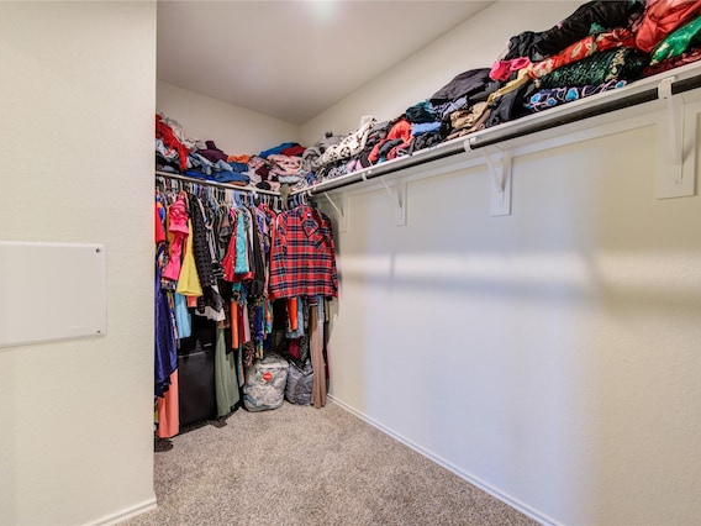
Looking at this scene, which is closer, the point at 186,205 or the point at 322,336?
the point at 186,205

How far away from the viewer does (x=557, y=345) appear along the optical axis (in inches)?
55.6

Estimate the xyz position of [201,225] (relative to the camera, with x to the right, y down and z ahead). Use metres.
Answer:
(-0.96, -0.24, 2.05)

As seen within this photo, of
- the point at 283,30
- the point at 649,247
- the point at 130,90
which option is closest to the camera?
the point at 649,247

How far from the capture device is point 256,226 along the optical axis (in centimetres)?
233

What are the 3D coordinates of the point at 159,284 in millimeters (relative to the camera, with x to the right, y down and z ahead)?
(-1130, 129, 1864)

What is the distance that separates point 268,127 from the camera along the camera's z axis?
9.83 feet

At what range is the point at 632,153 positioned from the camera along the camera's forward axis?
1.21 m

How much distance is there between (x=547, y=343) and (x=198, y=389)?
2.16m

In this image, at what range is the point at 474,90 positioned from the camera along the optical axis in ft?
4.98

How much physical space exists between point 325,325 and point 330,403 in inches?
25.1

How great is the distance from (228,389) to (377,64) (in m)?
2.54

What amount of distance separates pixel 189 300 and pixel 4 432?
3.06 feet

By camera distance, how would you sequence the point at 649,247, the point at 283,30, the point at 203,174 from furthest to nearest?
the point at 203,174 → the point at 283,30 → the point at 649,247

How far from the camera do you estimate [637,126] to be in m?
1.19

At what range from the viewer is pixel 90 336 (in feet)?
4.47

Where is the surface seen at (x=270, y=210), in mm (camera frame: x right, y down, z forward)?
(-646, -423, 2563)

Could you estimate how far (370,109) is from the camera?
7.87 feet

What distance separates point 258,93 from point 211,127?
50 centimetres

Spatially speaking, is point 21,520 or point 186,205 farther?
point 186,205

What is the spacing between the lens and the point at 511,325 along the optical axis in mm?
1560

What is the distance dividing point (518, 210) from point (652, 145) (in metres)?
0.50

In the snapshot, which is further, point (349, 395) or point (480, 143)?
point (349, 395)
